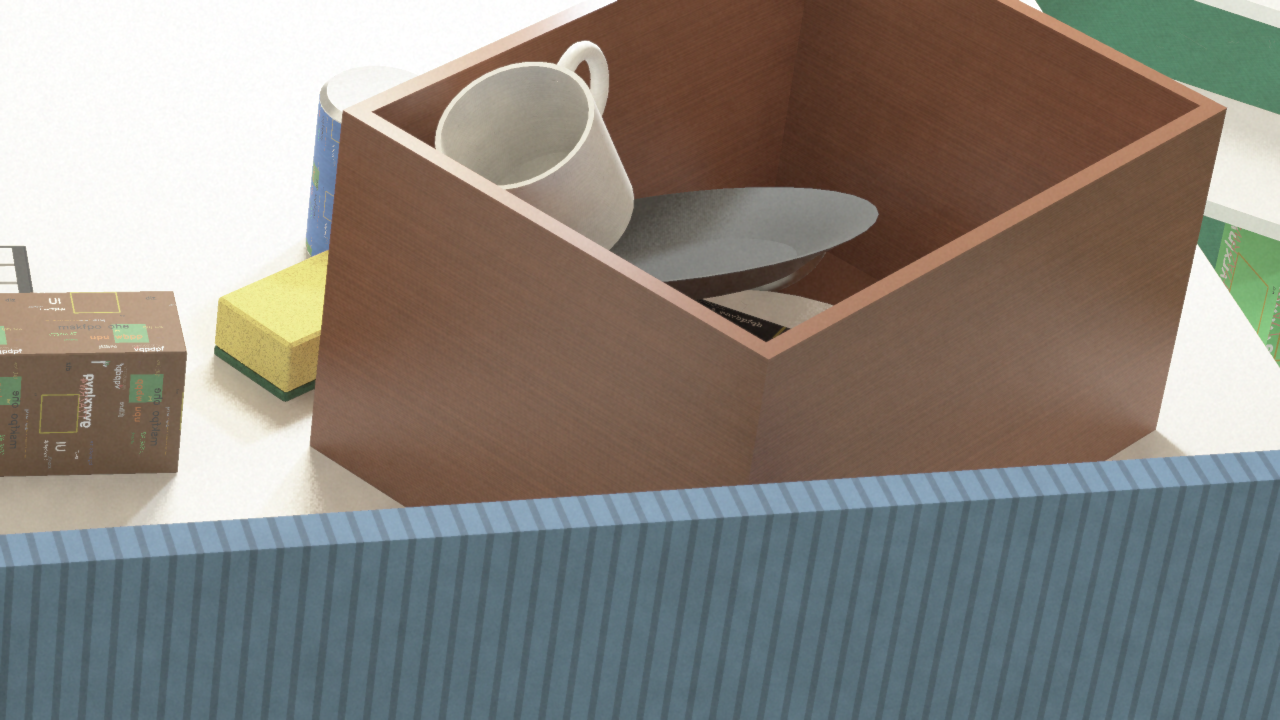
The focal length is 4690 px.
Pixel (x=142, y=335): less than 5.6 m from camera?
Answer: Yes.
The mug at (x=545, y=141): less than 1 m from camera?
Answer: No.
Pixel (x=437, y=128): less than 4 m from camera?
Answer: Yes.
